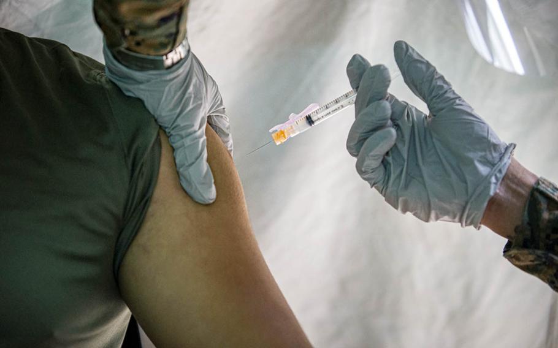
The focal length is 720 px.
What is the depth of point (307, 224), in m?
0.688
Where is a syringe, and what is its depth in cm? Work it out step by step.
Position in the image: (311, 117)
Edge pixels: (271, 137), (355, 94)
Size in the image = sqrt((355 - 271)**2 + (137 - 94)**2) = 94 px
Actual size ~ 7.9 cm
Depth = focal length * actual size / size in the image = 720 * 7.9 / 94 = 60.5 cm
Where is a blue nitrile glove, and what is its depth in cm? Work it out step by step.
Position in the image: (424, 144)
Edge pixels: (352, 57), (483, 212)
Size in the image = sqrt((483 - 352)**2 + (212 - 57)**2) = 203 px
Actual size ~ 15.3 cm
Depth = focal length * actual size / size in the image = 720 * 15.3 / 203 = 54.3 cm
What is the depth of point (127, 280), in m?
0.476
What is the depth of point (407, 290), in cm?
66.2
